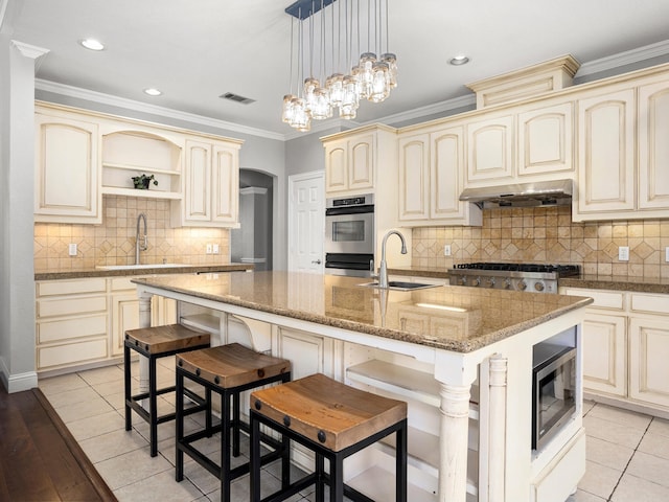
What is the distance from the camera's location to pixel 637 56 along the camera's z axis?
337 cm

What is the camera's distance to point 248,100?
4.66 metres

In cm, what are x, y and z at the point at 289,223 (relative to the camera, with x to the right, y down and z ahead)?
(-64, -39, 604)

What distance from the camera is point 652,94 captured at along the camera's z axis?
3.03 meters

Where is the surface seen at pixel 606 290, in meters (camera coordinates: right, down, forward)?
(1.91, 0.28, 3.00)

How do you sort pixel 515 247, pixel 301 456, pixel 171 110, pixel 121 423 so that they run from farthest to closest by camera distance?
pixel 171 110 → pixel 515 247 → pixel 121 423 → pixel 301 456

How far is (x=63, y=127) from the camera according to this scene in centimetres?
384

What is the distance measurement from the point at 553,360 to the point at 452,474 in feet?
2.35

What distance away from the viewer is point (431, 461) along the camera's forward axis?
159 centimetres

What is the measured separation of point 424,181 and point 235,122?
2.62 m

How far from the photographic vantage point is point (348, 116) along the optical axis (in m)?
2.57

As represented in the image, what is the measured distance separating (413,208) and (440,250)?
567 millimetres

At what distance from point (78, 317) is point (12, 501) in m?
2.05

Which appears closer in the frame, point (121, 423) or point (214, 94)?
point (121, 423)

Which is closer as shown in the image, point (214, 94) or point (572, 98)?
point (572, 98)

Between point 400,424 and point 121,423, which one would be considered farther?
point 121,423

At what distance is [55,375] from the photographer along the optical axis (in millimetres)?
3645

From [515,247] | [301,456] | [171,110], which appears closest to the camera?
[301,456]

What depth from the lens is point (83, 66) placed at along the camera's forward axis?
374 centimetres

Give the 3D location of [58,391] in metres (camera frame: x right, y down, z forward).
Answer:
(-2.13, 1.08, 3.28)

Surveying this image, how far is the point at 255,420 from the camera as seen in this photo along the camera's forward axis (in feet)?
5.01

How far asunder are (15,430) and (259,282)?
5.73ft

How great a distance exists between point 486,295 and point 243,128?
176 inches
